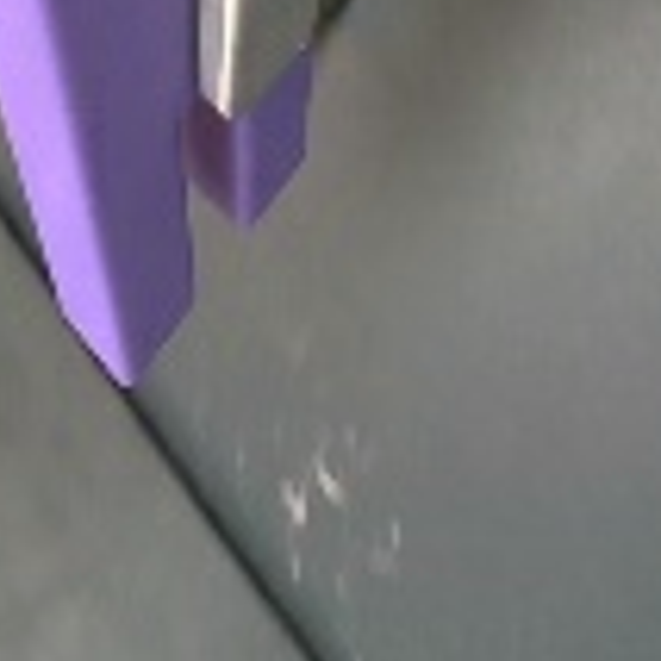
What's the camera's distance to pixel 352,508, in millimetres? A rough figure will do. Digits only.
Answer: 351
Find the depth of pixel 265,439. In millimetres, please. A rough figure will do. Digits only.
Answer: 360
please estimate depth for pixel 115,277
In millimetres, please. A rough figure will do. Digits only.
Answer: 153
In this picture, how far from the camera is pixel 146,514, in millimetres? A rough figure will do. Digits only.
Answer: 361
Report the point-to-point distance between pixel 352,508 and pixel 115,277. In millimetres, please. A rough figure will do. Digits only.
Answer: 208
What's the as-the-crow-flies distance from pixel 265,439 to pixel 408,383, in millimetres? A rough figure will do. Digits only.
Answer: 58
